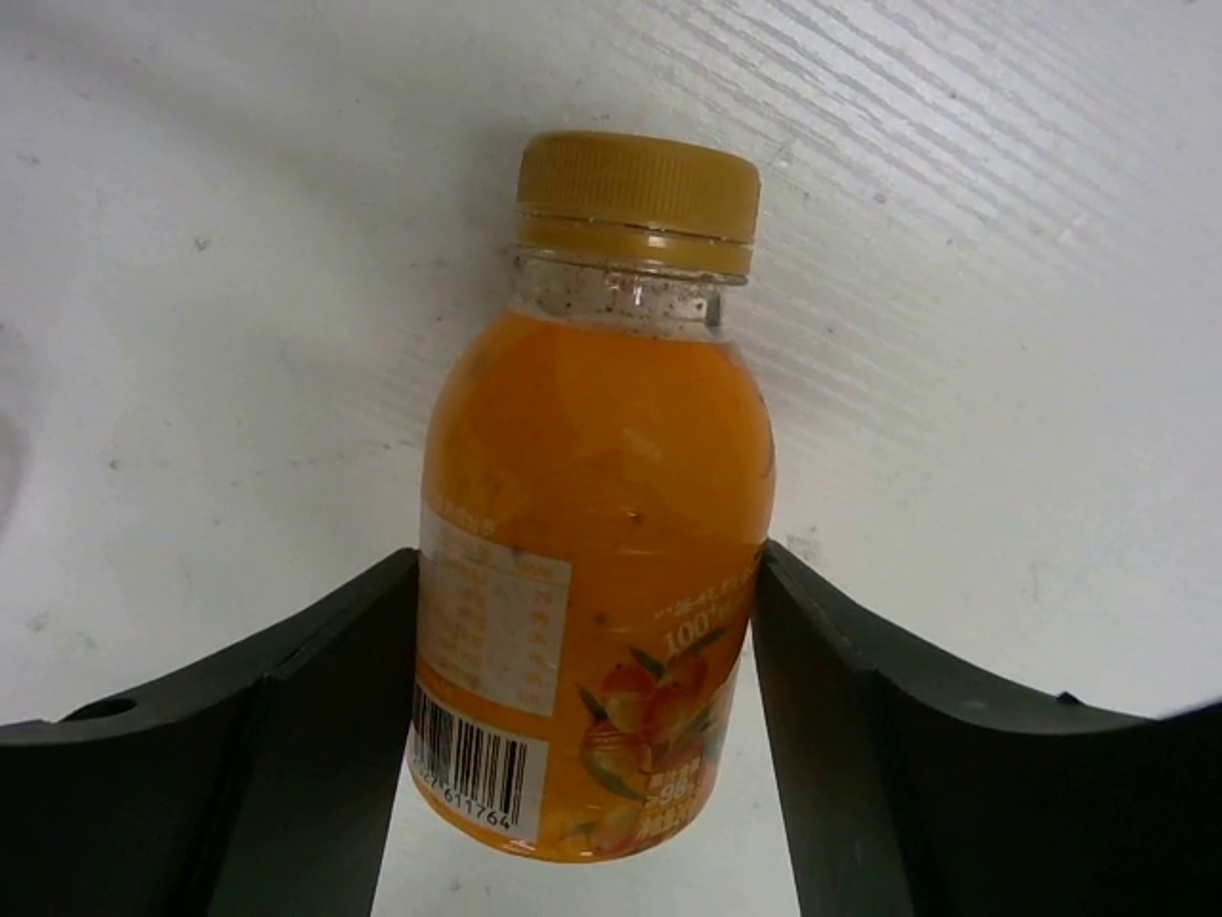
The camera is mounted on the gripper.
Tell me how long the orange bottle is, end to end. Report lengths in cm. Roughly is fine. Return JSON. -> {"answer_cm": 11}
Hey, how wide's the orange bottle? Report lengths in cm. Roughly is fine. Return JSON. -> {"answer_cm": 6}
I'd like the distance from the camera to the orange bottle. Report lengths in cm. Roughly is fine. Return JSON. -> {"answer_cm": 11}
